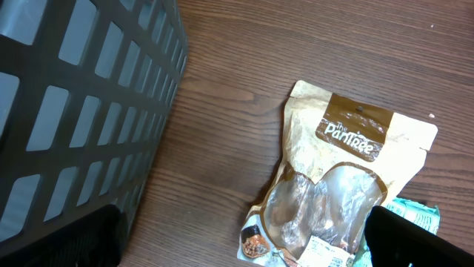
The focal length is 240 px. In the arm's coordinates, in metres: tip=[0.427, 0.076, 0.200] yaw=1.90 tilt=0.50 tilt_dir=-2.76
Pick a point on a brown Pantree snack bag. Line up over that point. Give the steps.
Brown Pantree snack bag: at (356, 145)
Spot straight below the gripper: (242, 168)
Offset right in the image: about 0.125 m
Offset up in the image: about 0.029 m
Image right, in the arm's axes = (cos(yaw), sin(yaw)) = (cos(1.90), sin(1.90)) = (-0.323, 0.946)
Image up, in the arm's axes = (-sin(yaw), cos(yaw)) = (-0.946, -0.323)
Move = offset right * image right + offset up * image up = 0.125 * (-0.323, 0.946) + 0.029 * (-0.946, -0.323) = (-0.068, 0.109) m
Goal = tip + move = (0.427, 0.076) + (-0.068, 0.109) = (0.359, 0.185) m
Length of the move = sqrt((-0.068)^2 + 0.109^2) = 0.128 m
Lined up already (within 0.02 m)? 0.128 >= 0.02, so no
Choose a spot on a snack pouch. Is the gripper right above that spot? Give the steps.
Snack pouch: at (424, 215)
Spot straight below the gripper: (242, 168)
Offset right in the image: about 0.202 m
Offset up in the image: about -0.047 m
Image right, in the arm's axes = (cos(yaw), sin(yaw)) = (cos(1.90), sin(1.90)) = (-0.323, 0.946)
Image up, in the arm's axes = (-sin(yaw), cos(yaw)) = (-0.946, -0.323)
Move = offset right * image right + offset up * image up = 0.202 * (-0.323, 0.946) + (-0.047) * (-0.946, -0.323) = (-0.021, 0.206) m
Goal = tip + move = (0.427, 0.076) + (-0.021, 0.206) = (0.406, 0.282) m
Length of the move = sqrt((-0.021)^2 + 0.206^2) = 0.207 m
Lined up (within 0.02 m)? 0.207 >= 0.02, so no
